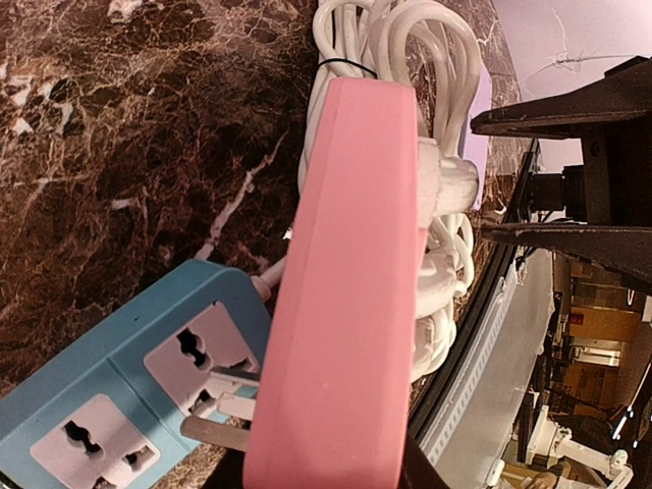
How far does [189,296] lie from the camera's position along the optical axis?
106 mm

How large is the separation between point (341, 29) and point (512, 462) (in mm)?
1226

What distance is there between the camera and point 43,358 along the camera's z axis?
9.4 cm

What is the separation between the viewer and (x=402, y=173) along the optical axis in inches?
3.45

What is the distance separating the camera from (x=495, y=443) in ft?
1.76

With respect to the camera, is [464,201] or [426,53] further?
[426,53]

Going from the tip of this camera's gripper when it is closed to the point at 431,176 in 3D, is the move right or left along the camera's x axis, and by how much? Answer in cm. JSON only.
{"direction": "right", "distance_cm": 3.3}

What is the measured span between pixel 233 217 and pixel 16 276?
0.305 feet

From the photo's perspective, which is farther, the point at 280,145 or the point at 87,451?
the point at 280,145

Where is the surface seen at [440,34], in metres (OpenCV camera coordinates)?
(0.056, -0.096, 0.132)

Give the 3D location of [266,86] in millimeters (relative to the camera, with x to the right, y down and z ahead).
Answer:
(-25, -77, 157)

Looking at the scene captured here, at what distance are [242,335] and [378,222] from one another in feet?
0.22

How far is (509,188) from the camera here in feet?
1.46

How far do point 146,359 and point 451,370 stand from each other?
12.35 inches

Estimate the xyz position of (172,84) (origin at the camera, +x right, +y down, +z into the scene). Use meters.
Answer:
(-0.059, -0.066, 0.124)

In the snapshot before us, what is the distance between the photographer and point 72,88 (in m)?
0.10

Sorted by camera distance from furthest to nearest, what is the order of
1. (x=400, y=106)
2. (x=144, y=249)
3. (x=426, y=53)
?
(x=426, y=53), (x=144, y=249), (x=400, y=106)

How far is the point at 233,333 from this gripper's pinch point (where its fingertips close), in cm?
4.6

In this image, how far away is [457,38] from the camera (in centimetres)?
12.3

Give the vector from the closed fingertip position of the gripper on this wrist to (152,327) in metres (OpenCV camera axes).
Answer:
(-0.053, -0.029, 0.004)

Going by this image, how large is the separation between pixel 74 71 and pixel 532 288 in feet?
2.38

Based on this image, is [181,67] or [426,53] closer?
[181,67]

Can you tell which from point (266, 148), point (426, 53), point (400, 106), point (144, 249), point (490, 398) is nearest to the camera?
point (400, 106)

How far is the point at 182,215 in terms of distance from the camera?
133 mm

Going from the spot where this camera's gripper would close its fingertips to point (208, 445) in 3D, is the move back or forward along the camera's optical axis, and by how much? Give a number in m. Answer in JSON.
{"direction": "forward", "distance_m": 0.048}

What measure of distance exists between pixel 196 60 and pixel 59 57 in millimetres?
59

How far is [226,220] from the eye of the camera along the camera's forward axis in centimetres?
14.7
